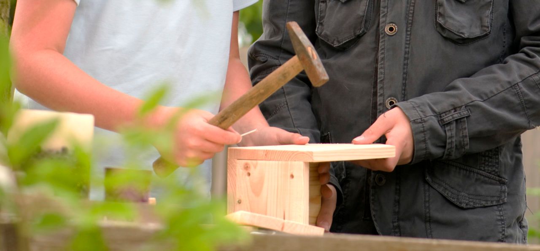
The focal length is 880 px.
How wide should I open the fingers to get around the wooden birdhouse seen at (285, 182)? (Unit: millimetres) 134 mm
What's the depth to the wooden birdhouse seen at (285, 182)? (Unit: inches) 49.9 in
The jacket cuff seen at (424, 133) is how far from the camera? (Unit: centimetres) 138.7 cm
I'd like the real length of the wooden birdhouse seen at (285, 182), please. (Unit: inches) 10.0 in
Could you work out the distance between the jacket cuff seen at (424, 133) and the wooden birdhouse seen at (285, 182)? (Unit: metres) 0.261 m
